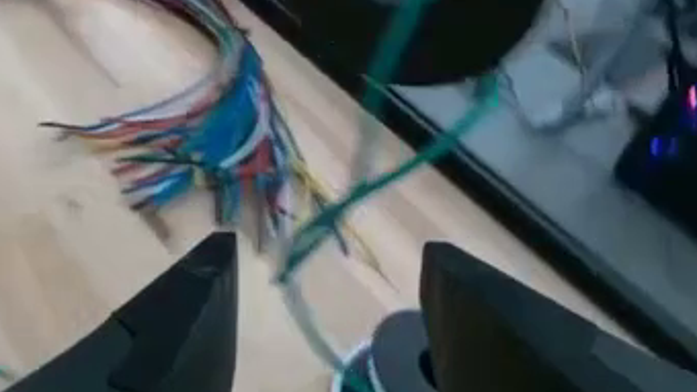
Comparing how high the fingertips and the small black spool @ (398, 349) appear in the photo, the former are higher.
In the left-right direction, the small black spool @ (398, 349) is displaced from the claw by 1.7 inches to the right.
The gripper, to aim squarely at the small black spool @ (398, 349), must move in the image down.
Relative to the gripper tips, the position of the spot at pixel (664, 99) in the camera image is higher.
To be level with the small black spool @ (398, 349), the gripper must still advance 5.3 inches.
